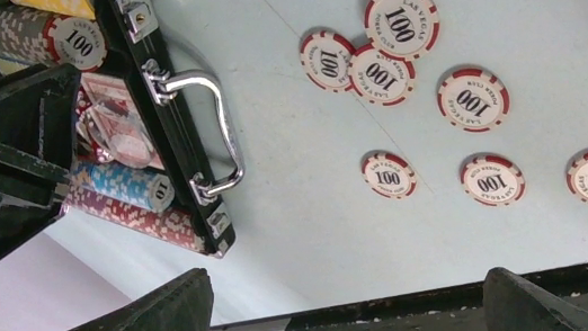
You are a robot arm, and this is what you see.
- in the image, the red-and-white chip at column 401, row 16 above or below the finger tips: above
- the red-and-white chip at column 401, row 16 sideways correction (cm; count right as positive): 3
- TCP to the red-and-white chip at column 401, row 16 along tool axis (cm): 16
